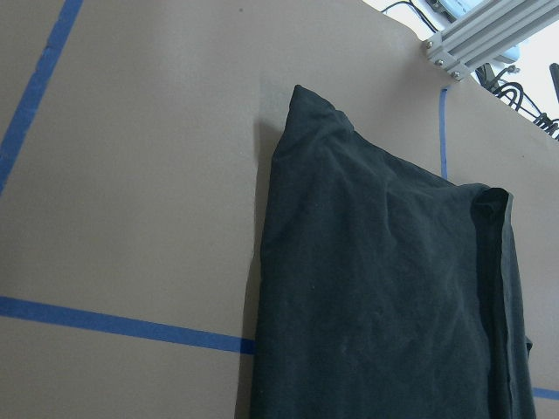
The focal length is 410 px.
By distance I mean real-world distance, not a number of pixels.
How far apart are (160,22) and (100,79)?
7.6 cm

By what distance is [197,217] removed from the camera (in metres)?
0.291

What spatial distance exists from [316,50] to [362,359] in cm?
29.6

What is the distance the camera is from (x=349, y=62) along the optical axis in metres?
0.434

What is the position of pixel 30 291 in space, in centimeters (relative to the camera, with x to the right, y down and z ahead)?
(-13.9, 4.4, 22.5)

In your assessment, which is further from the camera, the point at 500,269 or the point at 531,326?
the point at 531,326

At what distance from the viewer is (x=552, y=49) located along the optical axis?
1101 millimetres

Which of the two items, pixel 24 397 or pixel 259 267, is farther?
pixel 259 267

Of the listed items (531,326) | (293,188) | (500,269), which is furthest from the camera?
(531,326)

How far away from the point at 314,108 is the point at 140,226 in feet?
0.573

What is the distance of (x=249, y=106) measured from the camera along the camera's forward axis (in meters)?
0.345

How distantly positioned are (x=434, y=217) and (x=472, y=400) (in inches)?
6.95

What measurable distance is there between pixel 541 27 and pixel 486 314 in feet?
1.063

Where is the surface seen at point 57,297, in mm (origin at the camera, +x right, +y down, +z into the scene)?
(-127, 49, 231)

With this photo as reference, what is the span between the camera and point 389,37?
1.596 ft

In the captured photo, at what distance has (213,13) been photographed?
0.351 m

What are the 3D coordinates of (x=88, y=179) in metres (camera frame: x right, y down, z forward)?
(-0.121, -0.021, 0.258)

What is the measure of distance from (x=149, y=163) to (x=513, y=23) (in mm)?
427

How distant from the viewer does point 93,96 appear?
0.274m

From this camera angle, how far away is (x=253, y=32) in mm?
370

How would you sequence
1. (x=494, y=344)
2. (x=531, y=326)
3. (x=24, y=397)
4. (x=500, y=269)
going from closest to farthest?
(x=24, y=397) < (x=494, y=344) < (x=500, y=269) < (x=531, y=326)

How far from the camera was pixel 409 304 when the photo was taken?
35.8 centimetres

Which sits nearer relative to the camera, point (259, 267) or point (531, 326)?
point (259, 267)
